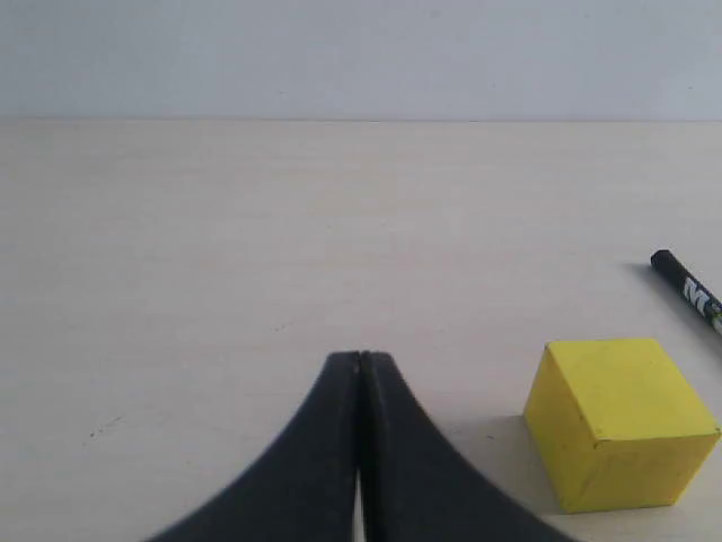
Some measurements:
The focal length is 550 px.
- depth reading for the point at 73,399 (m): 0.331
- 3D distance between the point at 202,238 and the point at 587,58 (m): 0.469
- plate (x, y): can't see any plate
